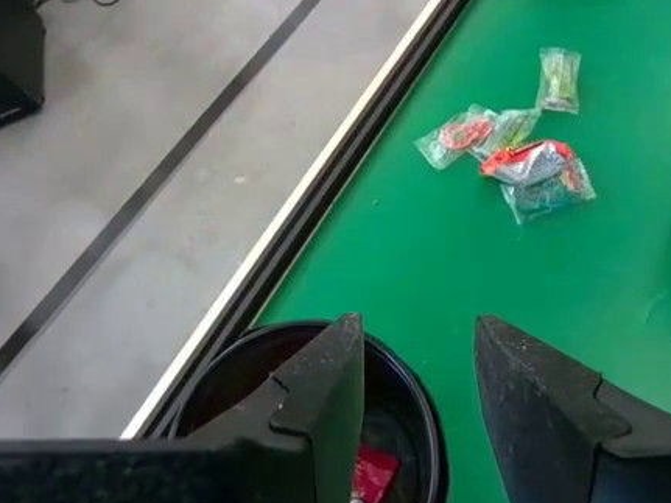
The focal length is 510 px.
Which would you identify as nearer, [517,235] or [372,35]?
[517,235]

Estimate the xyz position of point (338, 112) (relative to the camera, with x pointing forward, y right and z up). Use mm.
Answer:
(1640, 14, 450)

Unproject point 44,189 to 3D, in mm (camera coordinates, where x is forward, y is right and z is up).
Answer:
(1866, -1029, 222)

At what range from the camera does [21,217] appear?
1836 millimetres

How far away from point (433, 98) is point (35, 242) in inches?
66.22

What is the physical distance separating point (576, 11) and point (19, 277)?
1782mm

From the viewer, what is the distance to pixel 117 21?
87.79 inches

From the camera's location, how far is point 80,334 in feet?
5.009

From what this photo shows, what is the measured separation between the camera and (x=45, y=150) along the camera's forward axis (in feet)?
6.435

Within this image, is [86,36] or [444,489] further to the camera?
[86,36]

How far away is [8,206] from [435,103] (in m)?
1.875

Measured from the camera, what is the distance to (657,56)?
1.463 feet

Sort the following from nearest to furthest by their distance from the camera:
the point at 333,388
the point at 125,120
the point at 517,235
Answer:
the point at 333,388 → the point at 517,235 → the point at 125,120

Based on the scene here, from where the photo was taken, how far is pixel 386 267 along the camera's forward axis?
0.425 metres

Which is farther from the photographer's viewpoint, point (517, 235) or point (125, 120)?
point (125, 120)

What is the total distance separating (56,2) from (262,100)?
1.378 metres

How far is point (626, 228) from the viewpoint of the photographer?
1.254 feet

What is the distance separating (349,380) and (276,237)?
1.237 ft

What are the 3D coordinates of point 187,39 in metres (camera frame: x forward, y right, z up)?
(2.046, -0.584, 0.844)

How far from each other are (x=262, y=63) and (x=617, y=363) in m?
1.767

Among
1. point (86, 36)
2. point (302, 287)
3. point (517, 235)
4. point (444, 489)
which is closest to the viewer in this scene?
point (444, 489)

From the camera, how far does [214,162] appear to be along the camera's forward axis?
1.697 meters

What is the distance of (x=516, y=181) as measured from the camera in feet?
1.350
